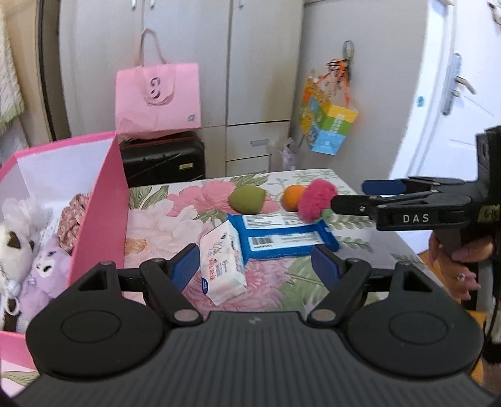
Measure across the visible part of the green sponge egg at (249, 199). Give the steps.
Physical size ≈ 5.0 cm
Edge pixels: (229, 195), (263, 203)
Size in the image = √((263 − 229)² + (203 − 195)²) = 35 px
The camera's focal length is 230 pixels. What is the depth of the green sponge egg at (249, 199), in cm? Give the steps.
Depth = focal length × physical size ÷ size in the image = 230 × 5.0 ÷ 35 = 32.9 cm
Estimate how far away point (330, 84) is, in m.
0.740
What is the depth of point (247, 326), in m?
0.052
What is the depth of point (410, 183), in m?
0.220
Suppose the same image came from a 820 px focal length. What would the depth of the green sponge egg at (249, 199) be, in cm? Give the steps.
Depth = focal length × physical size ÷ size in the image = 820 × 5.0 ÷ 35 = 117.1 cm
